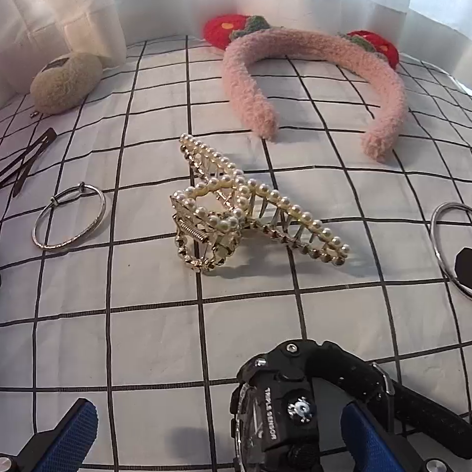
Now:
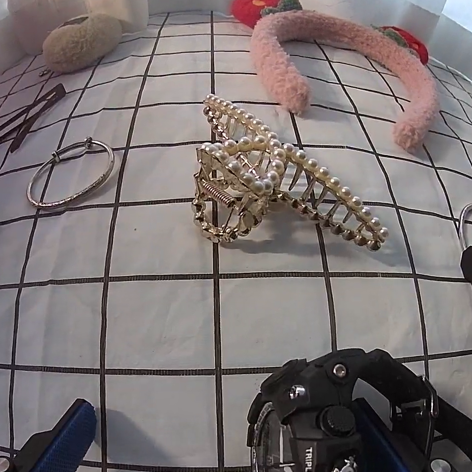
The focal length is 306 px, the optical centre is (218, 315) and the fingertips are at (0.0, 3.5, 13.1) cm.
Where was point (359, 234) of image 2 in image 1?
[324, 252]
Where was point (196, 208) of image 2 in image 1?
[178, 244]
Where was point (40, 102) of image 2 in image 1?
[34, 147]
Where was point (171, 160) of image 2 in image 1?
[156, 198]
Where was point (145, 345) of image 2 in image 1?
[144, 365]
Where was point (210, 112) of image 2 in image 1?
[186, 150]
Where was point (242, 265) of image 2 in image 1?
[222, 289]
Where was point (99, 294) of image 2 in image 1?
[103, 323]
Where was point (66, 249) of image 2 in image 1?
[71, 287]
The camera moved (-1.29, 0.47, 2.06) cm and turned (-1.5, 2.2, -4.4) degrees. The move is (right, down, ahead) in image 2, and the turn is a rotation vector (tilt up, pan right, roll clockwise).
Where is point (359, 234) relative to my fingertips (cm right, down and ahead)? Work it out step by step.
In image 1: (324, 252)
Lens distortion: too large to triangulate
Depth ≈ 11.8 cm
Right of the camera ≈ 6.1 cm
Down from the camera ≈ -3.5 cm
Offset = (right, down, depth) - fingertips = (6.1, -3.5, 11.8) - (0.0, 3.5, 13.1) = (6.1, -7.0, -1.3) cm
Is that point where the fingertips would close? no
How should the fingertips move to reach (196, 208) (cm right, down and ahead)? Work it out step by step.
In image 1: (178, 244)
Lens distortion: small
Without the rotation = (178, 244) rotated by (1.5, -2.2, 4.4) degrees = (172, 232)
Shift in x = 172 - 196 = -24 px
Pixels from centre = 172 - 218 = -46 px
Depth = (focal length · move right - pixels from centre · move ahead) / shift = (306 · (-1.29) - (-46) · 2.06) / (-24) = (-394.74 - (-94.76)) / (-24) = -299.98 / (-24) = 12.5 cm
Right of the camera ≈ -1.0 cm
Down from the camera ≈ -4.5 cm
Offset = (right, down, depth) - fingertips = (-1.0, -4.5, 12.5) - (0.0, 3.5, 13.1) = (-1.0, -8.0, -0.6) cm
Is that point where the fingertips would close? no
